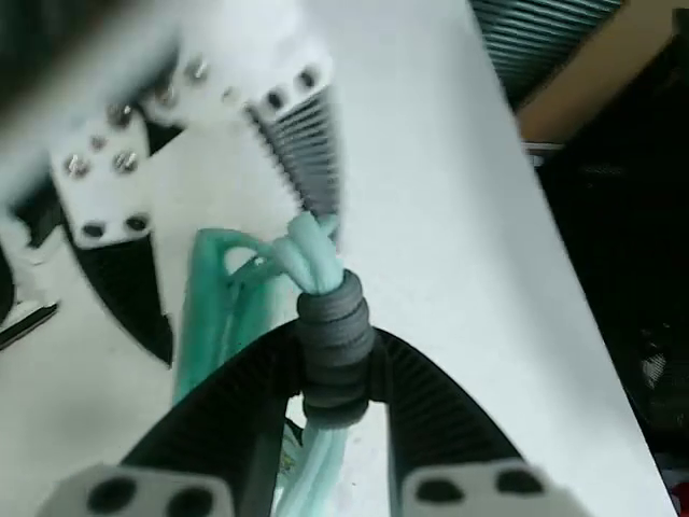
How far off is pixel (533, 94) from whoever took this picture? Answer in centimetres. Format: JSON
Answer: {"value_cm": 125.3}
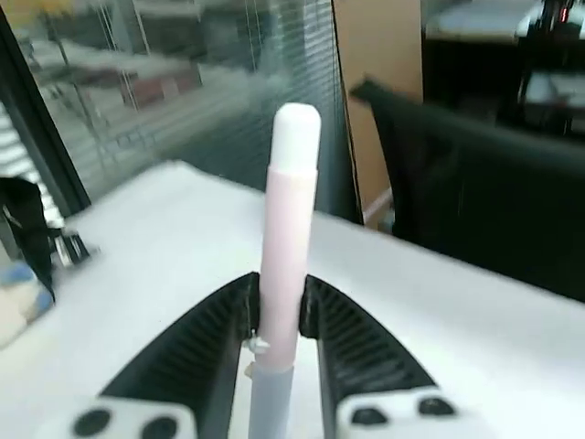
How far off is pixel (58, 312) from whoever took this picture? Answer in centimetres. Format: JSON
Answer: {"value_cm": 50.1}
